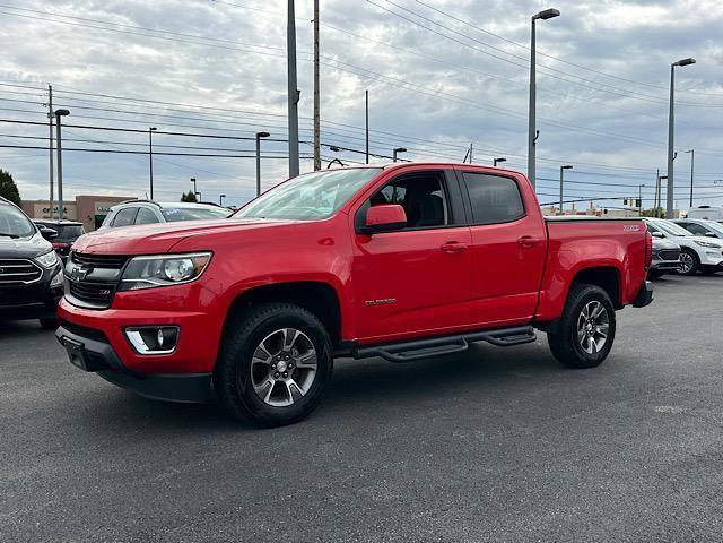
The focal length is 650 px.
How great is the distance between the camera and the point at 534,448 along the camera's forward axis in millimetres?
4062

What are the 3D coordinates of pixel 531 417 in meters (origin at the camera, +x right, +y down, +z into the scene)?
(1.23, 1.06, 4.72)

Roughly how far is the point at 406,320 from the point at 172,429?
1.87 m

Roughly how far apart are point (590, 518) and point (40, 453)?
320cm

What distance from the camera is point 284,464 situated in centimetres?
380

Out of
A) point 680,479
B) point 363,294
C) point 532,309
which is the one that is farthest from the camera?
point 532,309

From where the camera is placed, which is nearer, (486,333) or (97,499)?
(97,499)

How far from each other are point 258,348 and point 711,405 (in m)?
3.52

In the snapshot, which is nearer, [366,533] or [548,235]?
[366,533]

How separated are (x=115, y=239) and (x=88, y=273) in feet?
1.08

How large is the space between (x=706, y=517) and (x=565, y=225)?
3456mm

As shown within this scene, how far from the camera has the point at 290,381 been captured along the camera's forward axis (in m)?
4.51

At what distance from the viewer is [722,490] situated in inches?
135

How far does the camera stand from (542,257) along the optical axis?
590 cm

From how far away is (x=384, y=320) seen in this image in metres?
4.89

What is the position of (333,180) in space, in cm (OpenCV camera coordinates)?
(-23, -76, 545)

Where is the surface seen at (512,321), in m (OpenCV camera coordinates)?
(1.34, 0.45, 5.78)

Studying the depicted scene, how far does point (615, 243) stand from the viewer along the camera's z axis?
6.52 m

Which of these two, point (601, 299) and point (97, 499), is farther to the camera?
point (601, 299)

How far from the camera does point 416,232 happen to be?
5113 mm

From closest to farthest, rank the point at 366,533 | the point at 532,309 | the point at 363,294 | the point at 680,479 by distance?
the point at 366,533 → the point at 680,479 → the point at 363,294 → the point at 532,309

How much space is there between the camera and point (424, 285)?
5062 millimetres

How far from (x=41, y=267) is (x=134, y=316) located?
493cm
